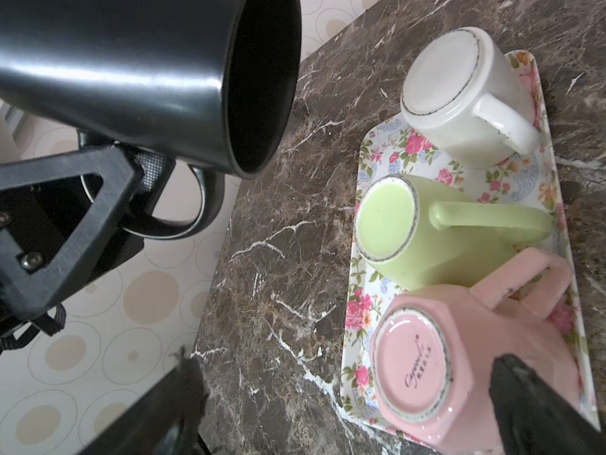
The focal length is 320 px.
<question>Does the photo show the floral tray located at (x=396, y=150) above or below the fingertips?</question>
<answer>The floral tray located at (x=396, y=150) appears above the fingertips in the photo.</answer>
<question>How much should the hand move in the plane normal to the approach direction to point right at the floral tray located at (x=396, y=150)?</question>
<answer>It's 54 millimetres to the right and 42 millimetres down in the gripper's frame.</answer>
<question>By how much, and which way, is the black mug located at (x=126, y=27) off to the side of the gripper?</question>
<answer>Close to 69 millimetres to the left.</answer>
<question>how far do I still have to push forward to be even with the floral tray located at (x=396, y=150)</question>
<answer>299 millimetres more.</answer>
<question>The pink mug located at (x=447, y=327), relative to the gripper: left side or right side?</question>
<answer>Right, no doubt.</answer>
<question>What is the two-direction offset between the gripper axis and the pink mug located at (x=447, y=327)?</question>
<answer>To center the pink mug located at (x=447, y=327) on the tool axis, the gripper moves 45 millimetres to the right and 31 millimetres down.</answer>
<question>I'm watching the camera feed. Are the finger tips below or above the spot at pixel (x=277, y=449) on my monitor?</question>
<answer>In the picture, the finger tips are above the spot at pixel (x=277, y=449).</answer>
